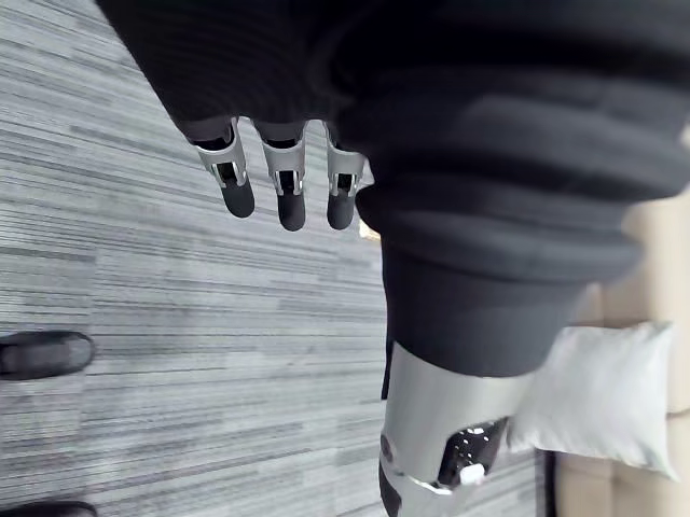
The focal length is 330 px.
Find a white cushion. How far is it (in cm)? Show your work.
Position in the image: (598, 392)
Edges: (593, 456), (615, 329)
Apparent size = sqrt((615 - 593)^2 + (456 - 329)^2) = 129 px
Real size: about 37.4 cm
Depth = focal length * real size / apparent size = 330 * 37.4 / 129 = 95.7 cm
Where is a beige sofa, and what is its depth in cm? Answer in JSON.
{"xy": [660, 269], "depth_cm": 98.3}
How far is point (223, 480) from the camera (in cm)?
58.2
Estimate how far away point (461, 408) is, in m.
0.07
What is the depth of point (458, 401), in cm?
6.5
